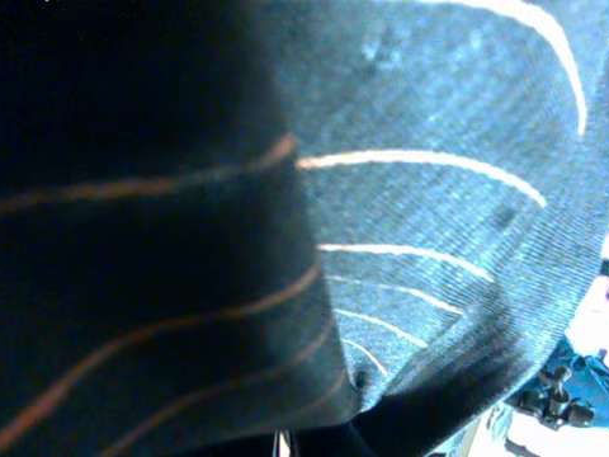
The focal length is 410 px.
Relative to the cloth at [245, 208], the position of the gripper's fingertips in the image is lower.
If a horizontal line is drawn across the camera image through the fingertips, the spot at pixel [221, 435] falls below it.
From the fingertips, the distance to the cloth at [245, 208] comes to 50 mm.
